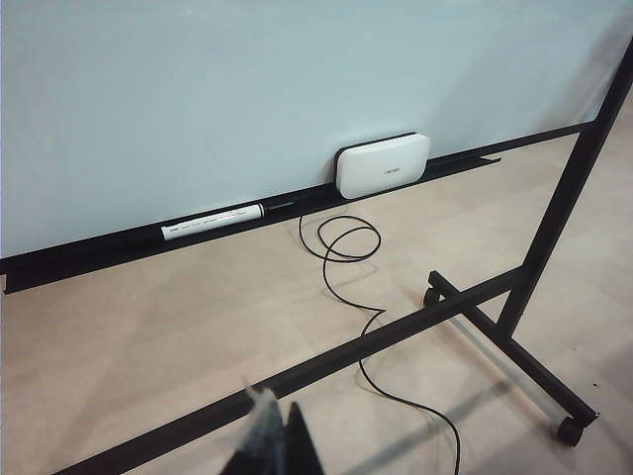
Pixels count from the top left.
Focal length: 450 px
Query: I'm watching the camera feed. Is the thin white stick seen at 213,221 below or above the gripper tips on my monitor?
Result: Above.
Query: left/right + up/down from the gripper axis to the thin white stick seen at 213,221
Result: Left by 4.4 in / down by 5.2 in.
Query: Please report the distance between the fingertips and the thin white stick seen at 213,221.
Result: About 15.6 in.
